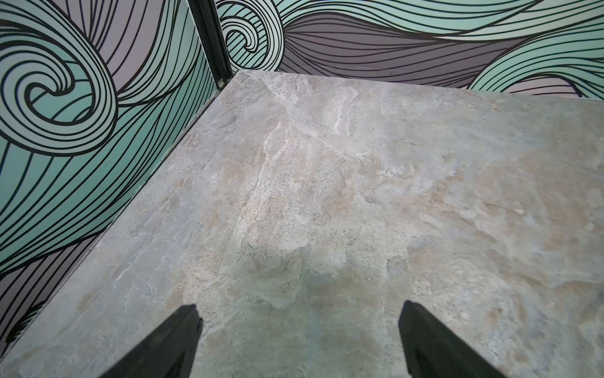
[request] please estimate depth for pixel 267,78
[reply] approx. 0.376 meters
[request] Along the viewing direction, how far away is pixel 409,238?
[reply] approx. 0.194 meters
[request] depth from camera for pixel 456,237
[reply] approx. 0.193 meters
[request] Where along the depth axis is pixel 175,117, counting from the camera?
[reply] approx. 0.347 meters
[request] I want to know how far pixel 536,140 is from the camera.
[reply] approx. 0.259 meters
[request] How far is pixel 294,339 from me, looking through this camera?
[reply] approx. 0.154 meters
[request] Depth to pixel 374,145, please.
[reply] approx. 0.268 meters
